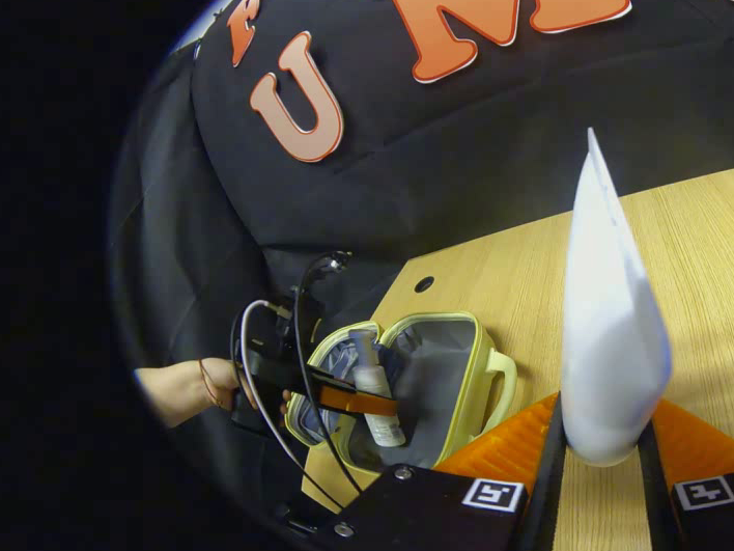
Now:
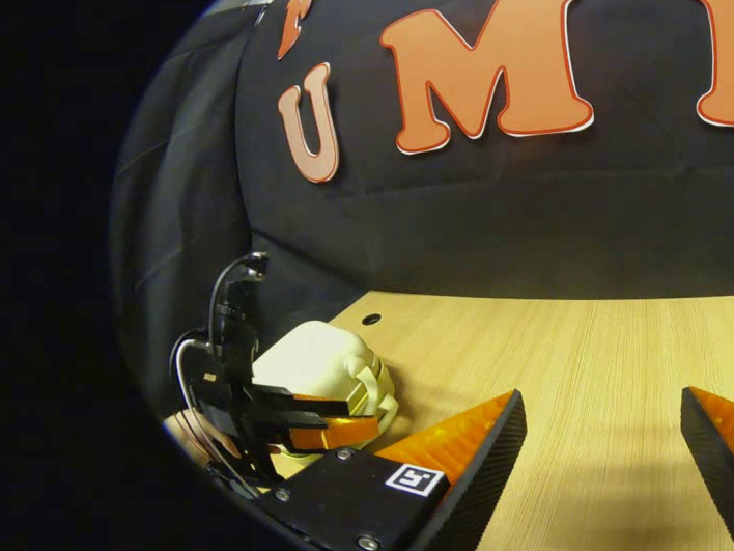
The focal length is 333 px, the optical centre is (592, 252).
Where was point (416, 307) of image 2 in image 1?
[469, 254]
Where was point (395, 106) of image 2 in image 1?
[404, 40]
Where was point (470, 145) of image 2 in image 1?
[501, 54]
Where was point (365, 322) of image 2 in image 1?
[418, 289]
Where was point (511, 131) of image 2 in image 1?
[547, 29]
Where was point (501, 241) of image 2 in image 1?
[555, 147]
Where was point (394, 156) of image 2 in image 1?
[409, 94]
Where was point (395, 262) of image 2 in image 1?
[436, 208]
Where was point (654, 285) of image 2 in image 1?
[716, 162]
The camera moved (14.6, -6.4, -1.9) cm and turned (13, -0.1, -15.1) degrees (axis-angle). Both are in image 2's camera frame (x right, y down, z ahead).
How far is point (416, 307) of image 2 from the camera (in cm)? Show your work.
In image 1: (469, 254)
Lens distortion: too large to triangulate
Depth ≈ 69.7 cm
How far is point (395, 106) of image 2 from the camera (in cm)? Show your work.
In image 1: (404, 40)
Lens distortion: too large to triangulate
Depth ≈ 46.4 cm
